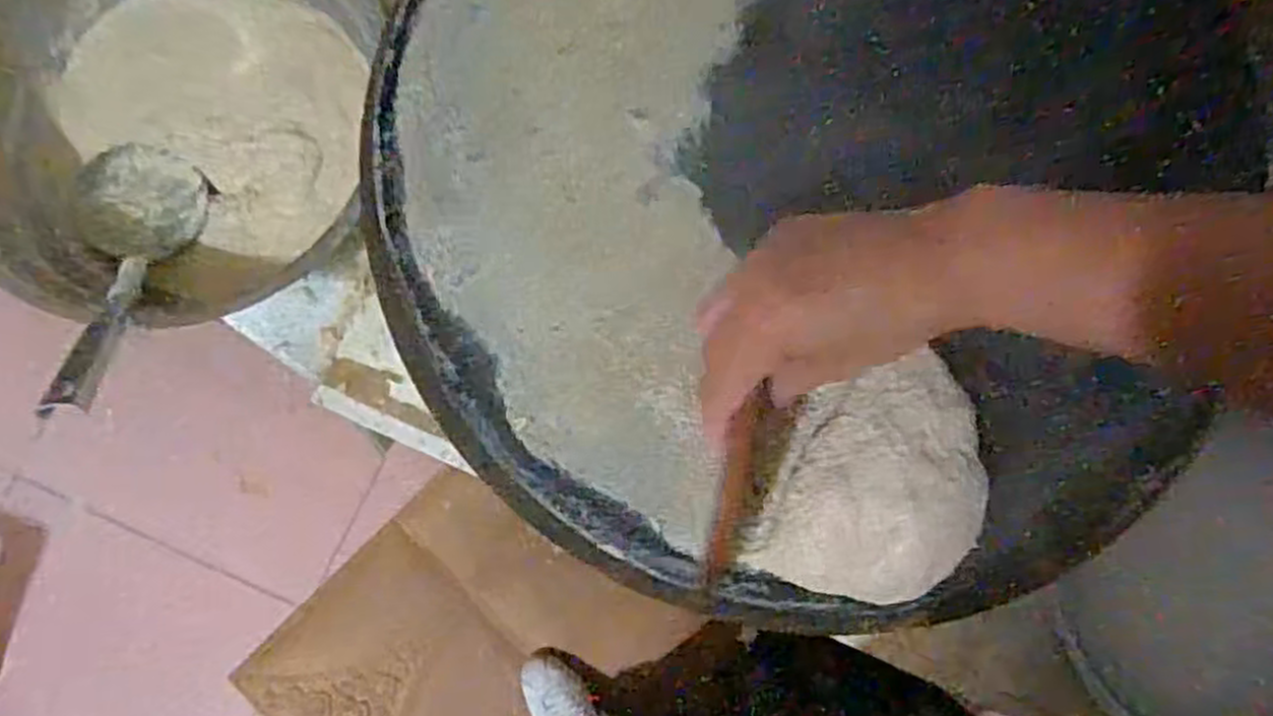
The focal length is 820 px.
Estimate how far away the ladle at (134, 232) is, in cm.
64.7
